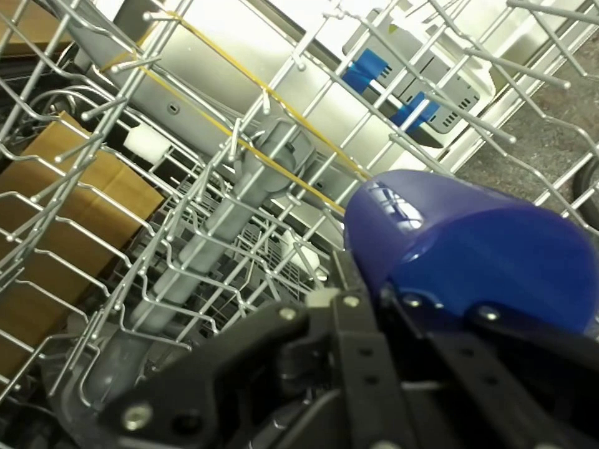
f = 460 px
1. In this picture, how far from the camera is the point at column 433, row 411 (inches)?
3.6 inches
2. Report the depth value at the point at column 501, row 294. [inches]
5.3 inches
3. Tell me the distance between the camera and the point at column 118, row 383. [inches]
14.1 inches
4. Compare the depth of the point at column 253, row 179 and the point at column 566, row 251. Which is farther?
The point at column 253, row 179
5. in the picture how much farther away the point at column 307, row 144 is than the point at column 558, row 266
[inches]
8.7 inches
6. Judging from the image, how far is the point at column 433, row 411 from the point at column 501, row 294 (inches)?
2.2 inches
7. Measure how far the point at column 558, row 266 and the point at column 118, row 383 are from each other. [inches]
13.1 inches
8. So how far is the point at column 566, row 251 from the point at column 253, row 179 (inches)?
9.0 inches
